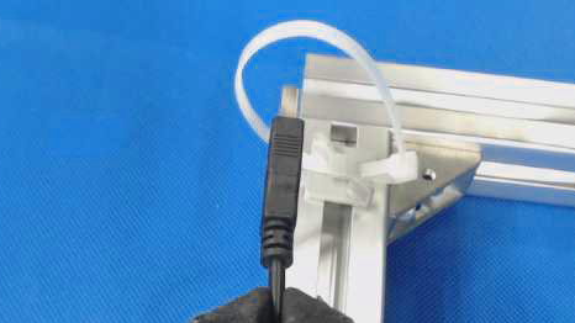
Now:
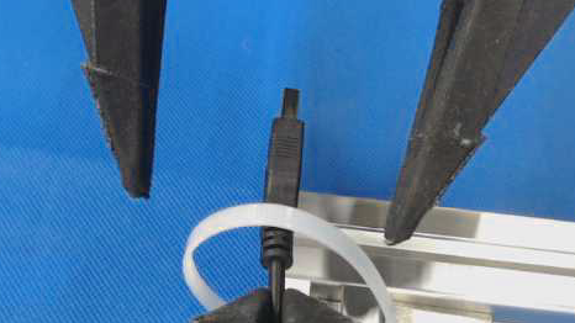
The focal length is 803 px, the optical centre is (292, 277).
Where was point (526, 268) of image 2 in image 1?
[512, 115]
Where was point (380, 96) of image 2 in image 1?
out of view
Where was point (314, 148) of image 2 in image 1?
hidden
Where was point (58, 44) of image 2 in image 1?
out of view
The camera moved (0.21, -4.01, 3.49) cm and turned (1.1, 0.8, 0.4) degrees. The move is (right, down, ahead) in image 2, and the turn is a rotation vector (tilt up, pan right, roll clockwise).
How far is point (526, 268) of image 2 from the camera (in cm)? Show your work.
Same point in image 1: (512, 115)
Lens distortion: small
Without the rotation = (512, 115) rotated by (-1.1, -0.8, -0.4) degrees = (498, 130)
Shift in y = 130 - 268 = -138 px
Pixels from centre = 130 - 277 = -147 px
Depth = (focal length * move down - pixels from centre * move ahead) / shift = (803 * (-4.01) - (-147) * 3.49) / (-138) = (-3220.03 - (-513.03)) / (-138) = -2707 / (-138) = 19.6 cm
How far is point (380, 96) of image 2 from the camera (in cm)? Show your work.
Same point in image 1: out of view, so can't triangulate
Depth ~ 26.0 cm
